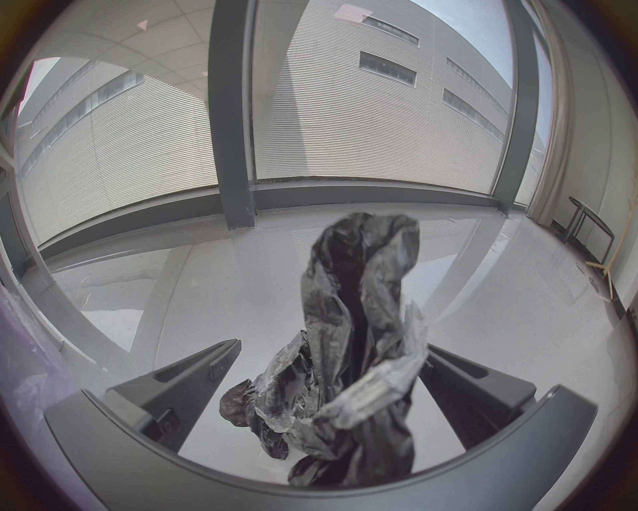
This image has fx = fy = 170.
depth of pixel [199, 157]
That's 0.376 meters.

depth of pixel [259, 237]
That's 0.348 meters.

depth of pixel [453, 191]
That's 0.607 meters.

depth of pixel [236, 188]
That's 0.323 meters.

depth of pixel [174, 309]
That's 0.199 meters.

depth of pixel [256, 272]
That's 0.269 meters.

